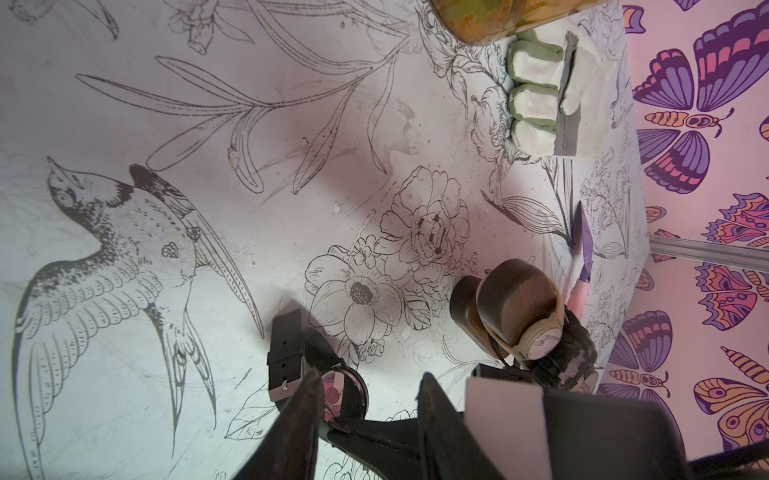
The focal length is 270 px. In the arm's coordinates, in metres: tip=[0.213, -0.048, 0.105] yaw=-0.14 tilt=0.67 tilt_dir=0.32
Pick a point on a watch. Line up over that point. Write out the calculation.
Watch: at (287, 349)
Going straight down, the gripper lands at: (284, 295)
Offset right in the picture: about -0.007 m
Offset up in the picture: about -0.020 m
Picture right, in the arm's axes = (cos(yaw), sin(yaw)) = (cos(-0.14), sin(-0.14)) = (0.990, -0.140)
Picture up, in the arm's axes = (-sin(yaw), cos(yaw)) = (0.140, 0.990)
Move = offset right * picture right + offset up * picture up = -0.007 * (0.990, -0.140) + (-0.020) * (0.140, 0.990) = (-0.010, -0.019) m
Goal = tip + move = (0.213, -0.048) + (-0.010, -0.019) = (0.203, -0.067) m
Length of the move = sqrt((-0.010)^2 + (-0.019)^2) = 0.021 m
Lined up before the move (within 0.02 m)? 0.021 >= 0.02, so no
